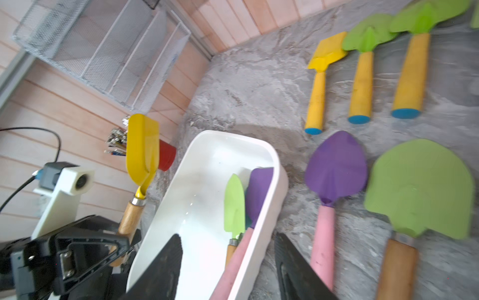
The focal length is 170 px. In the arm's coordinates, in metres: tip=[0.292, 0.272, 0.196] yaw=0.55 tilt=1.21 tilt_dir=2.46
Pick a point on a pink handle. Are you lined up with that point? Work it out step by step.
Pink handle: pixel (321, 263)
Spot straight below the gripper: (320, 261)
Error right in the image ≈ 0.001 m
Error up in the image ≈ -0.002 m
Image right, in the arm's axes = (cos(yaw), sin(yaw)) = (cos(0.55), sin(0.55)) = (0.853, 0.523)
Image up, in the arm's axes = (-sin(yaw), cos(yaw)) = (-0.523, 0.853)
Move = error right * image right + error up * image up = 0.001 * (0.853, 0.523) + (-0.002) * (-0.523, 0.853) = (0.002, -0.001) m
Goal = tip + move = (0.292, 0.272) + (0.002, -0.001) = (0.294, 0.271) m
Length of the move = sqrt(0.002^2 + (-0.001)^2) = 0.002 m
Lined up (within 0.02 m)? 0.002 < 0.02, so yes
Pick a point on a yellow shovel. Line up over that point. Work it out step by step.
Yellow shovel: pixel (143, 128)
Spot straight below the gripper: (320, 261)
Error right in the image ≈ -0.118 m
Error up in the image ≈ 0.127 m
Image right, in the arm's axes = (cos(yaw), sin(yaw)) = (cos(0.55), sin(0.55)) = (0.853, 0.523)
Image up, in the arm's axes = (-sin(yaw), cos(yaw)) = (-0.523, 0.853)
Move = error right * image right + error up * image up = -0.118 * (0.853, 0.523) + 0.127 * (-0.523, 0.853) = (-0.167, 0.047) m
Goal = tip + move = (0.292, 0.272) + (-0.167, 0.047) = (0.125, 0.319) m
Length of the move = sqrt((-0.167)^2 + 0.047^2) = 0.173 m
Lined up before moving (within 0.02 m)? 0.173 >= 0.02, so no
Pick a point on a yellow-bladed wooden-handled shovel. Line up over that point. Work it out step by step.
Yellow-bladed wooden-handled shovel: pixel (328, 53)
Spot straight below the gripper: (320, 261)
Error right in the image ≈ 0.099 m
Error up in the image ≈ 0.283 m
Image right, in the arm's axes = (cos(yaw), sin(yaw)) = (cos(0.55), sin(0.55)) = (0.853, 0.523)
Image up, in the arm's axes = (-sin(yaw), cos(yaw)) = (-0.523, 0.853)
Move = error right * image right + error up * image up = 0.099 * (0.853, 0.523) + 0.283 * (-0.523, 0.853) = (-0.064, 0.293) m
Goal = tip + move = (0.292, 0.272) + (-0.064, 0.293) = (0.228, 0.565) m
Length of the move = sqrt((-0.064)^2 + 0.293^2) = 0.300 m
Lined up before moving (within 0.02 m)? 0.300 >= 0.02, so no
